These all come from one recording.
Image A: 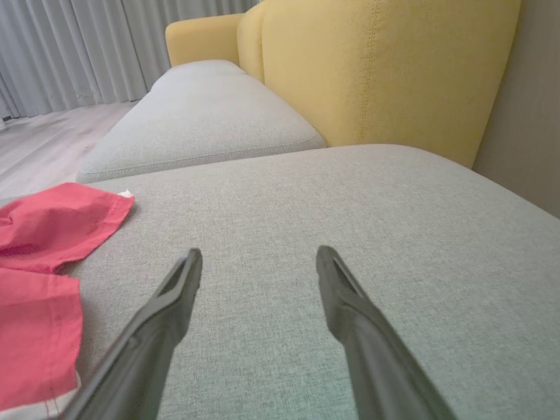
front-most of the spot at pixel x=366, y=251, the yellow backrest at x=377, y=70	spot at pixel x=366, y=251
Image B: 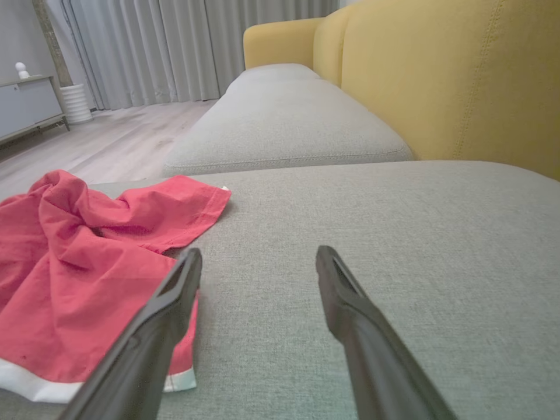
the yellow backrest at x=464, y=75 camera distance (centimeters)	52.3
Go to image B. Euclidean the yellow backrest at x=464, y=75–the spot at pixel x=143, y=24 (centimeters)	378.6
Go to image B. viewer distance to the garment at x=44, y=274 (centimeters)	19.4
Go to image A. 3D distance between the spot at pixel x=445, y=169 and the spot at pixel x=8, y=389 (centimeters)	46.6
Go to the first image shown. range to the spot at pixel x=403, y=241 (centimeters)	25.0
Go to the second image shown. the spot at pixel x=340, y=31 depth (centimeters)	151.8
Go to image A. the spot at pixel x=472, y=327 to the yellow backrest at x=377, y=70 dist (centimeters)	49.1
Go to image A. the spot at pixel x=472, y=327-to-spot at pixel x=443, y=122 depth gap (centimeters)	42.7
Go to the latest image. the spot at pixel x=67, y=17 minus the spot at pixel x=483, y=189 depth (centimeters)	277.0
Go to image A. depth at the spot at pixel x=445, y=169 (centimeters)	38.8
